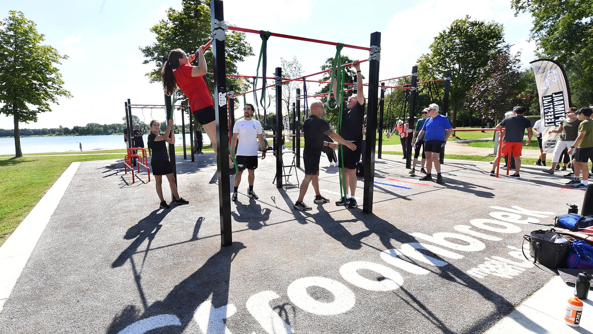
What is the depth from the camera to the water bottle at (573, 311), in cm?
189.9
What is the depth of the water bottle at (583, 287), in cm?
213.3
